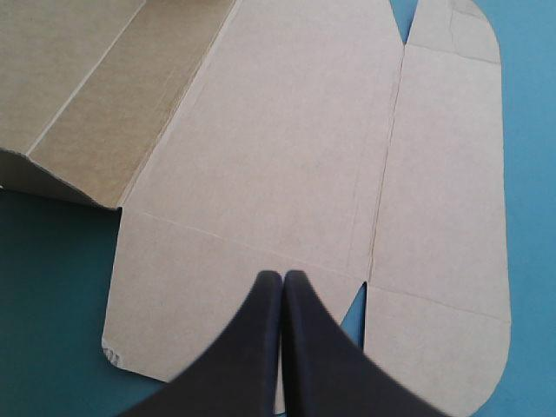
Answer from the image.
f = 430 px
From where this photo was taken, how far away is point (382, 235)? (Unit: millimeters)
323 millimeters

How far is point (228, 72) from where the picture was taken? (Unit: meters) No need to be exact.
0.41 meters

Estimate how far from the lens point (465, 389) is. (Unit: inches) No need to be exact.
11 inches

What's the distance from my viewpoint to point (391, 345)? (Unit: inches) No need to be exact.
11 inches

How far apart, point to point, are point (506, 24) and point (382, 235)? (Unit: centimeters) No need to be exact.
32 centimeters

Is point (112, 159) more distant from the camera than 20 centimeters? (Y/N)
Y

